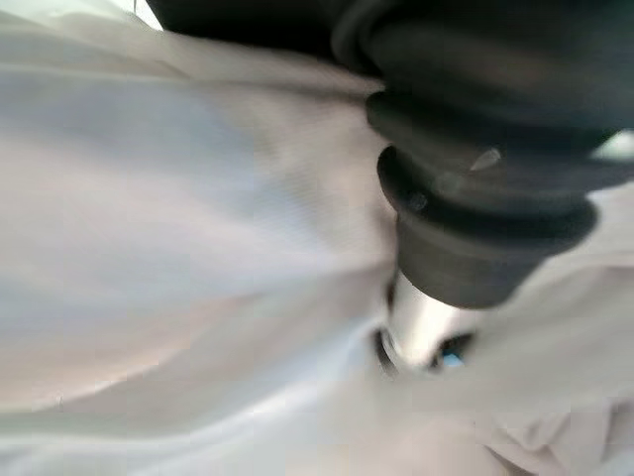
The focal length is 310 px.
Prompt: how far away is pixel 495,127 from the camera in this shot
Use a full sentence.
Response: Looking through the camera, pixel 495,127 is about 7.1 cm away.

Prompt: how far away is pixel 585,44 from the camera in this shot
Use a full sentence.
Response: Looking through the camera, pixel 585,44 is about 6.3 cm away.

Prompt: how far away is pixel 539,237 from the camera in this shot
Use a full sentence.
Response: Looking through the camera, pixel 539,237 is about 8.9 cm away.

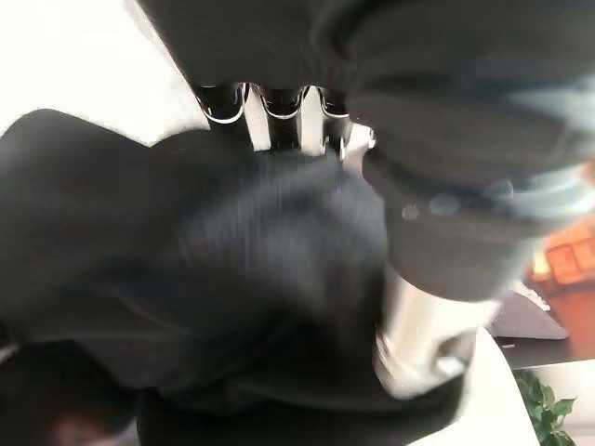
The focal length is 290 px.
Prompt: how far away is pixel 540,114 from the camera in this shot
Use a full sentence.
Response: Looking through the camera, pixel 540,114 is about 3.9 cm away.

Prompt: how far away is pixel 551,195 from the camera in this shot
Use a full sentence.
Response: Looking through the camera, pixel 551,195 is about 5.2 cm away.

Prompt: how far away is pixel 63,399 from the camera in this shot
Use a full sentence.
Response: Looking through the camera, pixel 63,399 is about 10.4 cm away.

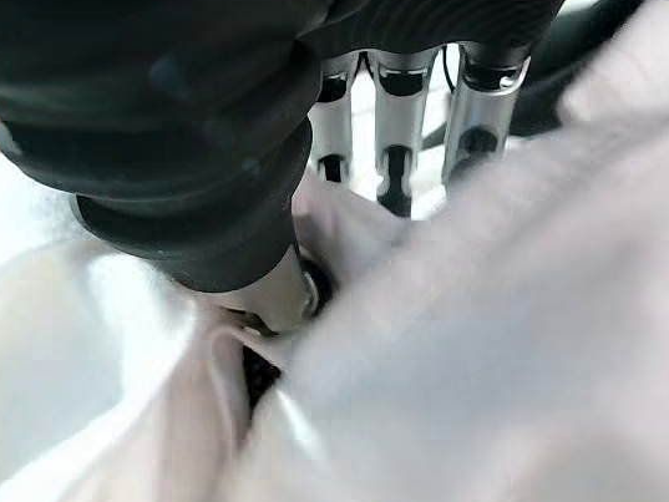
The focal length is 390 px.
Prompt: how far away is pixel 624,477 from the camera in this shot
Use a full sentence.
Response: Looking through the camera, pixel 624,477 is about 7.0 cm away.

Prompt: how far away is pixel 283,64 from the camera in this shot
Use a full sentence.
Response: Looking through the camera, pixel 283,64 is about 5.1 cm away.

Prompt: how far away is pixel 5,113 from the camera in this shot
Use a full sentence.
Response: Looking through the camera, pixel 5,113 is about 4.6 cm away.

